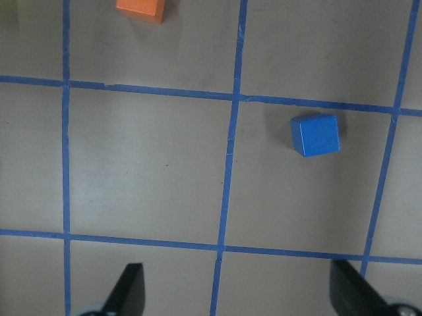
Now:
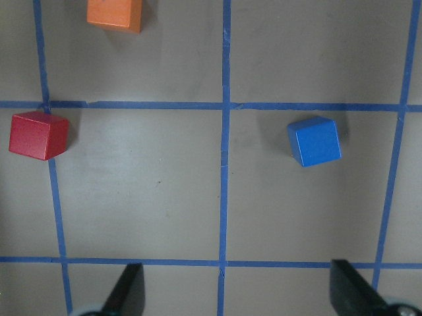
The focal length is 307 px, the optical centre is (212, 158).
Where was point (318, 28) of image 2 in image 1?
[325, 32]
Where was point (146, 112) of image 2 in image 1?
[160, 98]
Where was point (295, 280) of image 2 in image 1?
[288, 268]
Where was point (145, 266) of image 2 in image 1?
[146, 246]
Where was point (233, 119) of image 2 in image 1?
[241, 110]
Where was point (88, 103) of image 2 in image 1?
[106, 85]
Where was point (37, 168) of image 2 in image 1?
[50, 144]
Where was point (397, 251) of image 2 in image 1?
[384, 246]
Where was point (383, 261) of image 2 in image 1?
[371, 254]
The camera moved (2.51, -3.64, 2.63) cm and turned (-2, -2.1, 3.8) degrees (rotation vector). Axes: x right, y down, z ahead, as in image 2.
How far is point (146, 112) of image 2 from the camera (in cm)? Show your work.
In image 1: (160, 98)
Lens distortion: small
Without the rotation = (160, 98) rotated by (2, 2.1, -3.8) degrees = (167, 90)
Disparity in y = 90 - 112 = -22 px
Pixels from centre = 90 - 158 = -68 px
Depth = (focal length * move down - pixels from centre * move ahead) / disparity = (307 * (-3.64) - (-68) * 2.63) / (-22) = (-1117.48 - (-178.84)) / (-22) = -938.64 / (-22) = 42.7 cm
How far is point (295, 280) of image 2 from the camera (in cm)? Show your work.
In image 1: (288, 268)
Lens distortion: small
Without the rotation = (288, 268) rotated by (2, 2.1, -3.8) degrees = (306, 251)
Disparity in y = 251 - 280 = -29 px
Pixels from centre = 251 - 158 = 93 px
Depth = (focal length * move down - pixels from centre * move ahead) / disparity = (307 * (-3.64) - 93 * 2.63) / (-29) = (-1117.48 - 244.59) / (-29) = -1362.07 / (-29) = 47.0 cm
